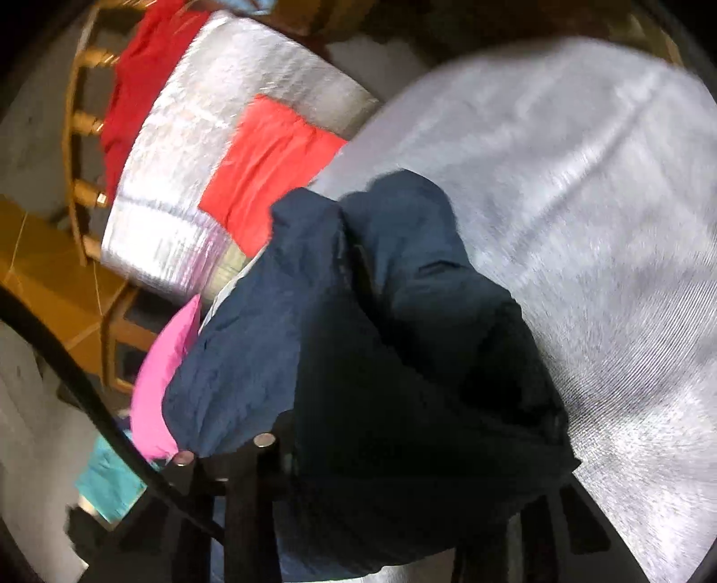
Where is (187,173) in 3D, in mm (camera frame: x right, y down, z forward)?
(-530, -429, 630)

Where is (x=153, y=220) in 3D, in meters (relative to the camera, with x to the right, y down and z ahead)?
(-0.691, -0.313, 0.674)

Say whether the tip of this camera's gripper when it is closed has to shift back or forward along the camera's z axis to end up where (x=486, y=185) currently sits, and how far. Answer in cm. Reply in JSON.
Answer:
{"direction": "forward", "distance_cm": 2.5}

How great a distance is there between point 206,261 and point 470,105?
0.916m

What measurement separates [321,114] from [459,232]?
0.722m

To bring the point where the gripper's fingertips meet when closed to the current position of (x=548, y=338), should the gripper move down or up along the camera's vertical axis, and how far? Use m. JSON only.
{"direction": "up", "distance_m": 0.026}

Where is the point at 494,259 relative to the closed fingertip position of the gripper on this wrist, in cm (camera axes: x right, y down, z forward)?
(7.1, -6.7, 0.8)

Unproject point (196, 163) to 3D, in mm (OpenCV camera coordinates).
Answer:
(-497, -455, 619)

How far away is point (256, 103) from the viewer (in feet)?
1.778

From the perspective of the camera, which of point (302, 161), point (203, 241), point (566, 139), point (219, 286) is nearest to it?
point (566, 139)

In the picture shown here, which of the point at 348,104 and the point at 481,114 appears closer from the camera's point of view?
the point at 481,114

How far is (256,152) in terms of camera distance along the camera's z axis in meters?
0.575

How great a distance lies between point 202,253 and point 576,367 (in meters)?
0.996

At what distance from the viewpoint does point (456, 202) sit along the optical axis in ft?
0.562

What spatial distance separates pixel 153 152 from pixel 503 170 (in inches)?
35.96

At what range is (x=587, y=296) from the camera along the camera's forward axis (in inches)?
3.57

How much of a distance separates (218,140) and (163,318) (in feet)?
2.148

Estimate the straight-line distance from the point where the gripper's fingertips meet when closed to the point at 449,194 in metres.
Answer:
0.146

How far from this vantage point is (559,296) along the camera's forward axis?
10.2 cm

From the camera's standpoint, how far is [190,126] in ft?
1.759

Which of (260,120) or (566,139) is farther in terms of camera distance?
(260,120)

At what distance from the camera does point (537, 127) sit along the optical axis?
12.9 centimetres

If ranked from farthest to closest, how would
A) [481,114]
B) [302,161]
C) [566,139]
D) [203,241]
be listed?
[203,241] > [302,161] > [481,114] > [566,139]

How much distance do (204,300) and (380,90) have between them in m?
0.950

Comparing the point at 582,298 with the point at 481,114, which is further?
the point at 481,114

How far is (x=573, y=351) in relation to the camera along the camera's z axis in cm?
8.9

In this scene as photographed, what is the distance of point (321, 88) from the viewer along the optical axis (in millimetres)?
570
